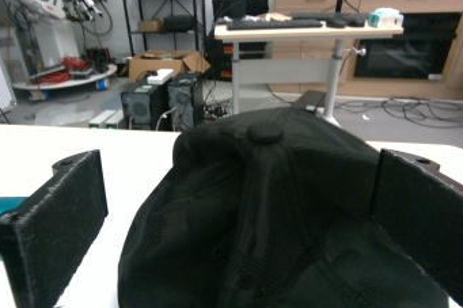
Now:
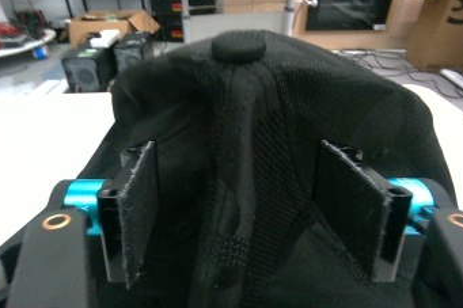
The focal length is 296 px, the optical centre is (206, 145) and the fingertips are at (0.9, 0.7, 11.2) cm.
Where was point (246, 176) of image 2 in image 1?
[263, 217]
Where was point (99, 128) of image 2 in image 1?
[151, 160]
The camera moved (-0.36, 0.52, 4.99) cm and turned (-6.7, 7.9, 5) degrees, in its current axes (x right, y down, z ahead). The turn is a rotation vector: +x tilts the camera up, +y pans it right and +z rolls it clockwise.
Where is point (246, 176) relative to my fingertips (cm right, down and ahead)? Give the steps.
Match in image 1: (263, 217)
Lens distortion: small
With the camera's turn undone = (263, 217) rotated by (6.7, -7.9, -5) degrees = (225, 177)
Shift in x = 225 - 246 = -21 px
Pixels from centre = 225 - 206 = 19 px
Depth = (focal length * move right - pixels from centre * move ahead) / shift = (296 * (-0.36) - 19 * 4.99) / (-21) = (-106.56 - 94.81) / (-21) = -201.37 / (-21) = 9.6 cm
Right of the camera = (x - centre x) * depth / focal length = (246 - 206) * 9.6 / 296 = 1.3 cm
Down from the camera = (y - centre y) * depth / focal length = (176 - 145) * 9.6 / 296 = 1.0 cm
Offset = (right, down, depth) - fingertips = (1.3, 1.0, 9.6) - (0.9, 0.7, 11.2) = (0.4, 0.3, -1.6) cm
Would closing now pinch that exact spot? yes
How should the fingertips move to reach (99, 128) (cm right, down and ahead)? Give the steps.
Match in image 1: (151, 160)
Lens distortion: small
With the camera's turn undone = (151, 160) rotated by (6.7, -7.9, -5) degrees = (107, 132)
Shift in x = 107 - 99 = 8 px, too small to triangulate
Estimated depth ≈ 30.4 cm
Right of the camera = (x - centre x) * depth / focal length = (99 - 206) * 30.4 / 296 = -11.0 cm
Down from the camera = (y - centre y) * depth / focal length = (128 - 145) * 30.4 / 296 = -1.7 cm
Offset = (right, down, depth) - fingertips = (-11.0, -1.7, 30.4) - (0.9, 0.7, 11.2) = (-11.9, -2.4, 19.2) cm
Would closing now pinch that exact spot? no
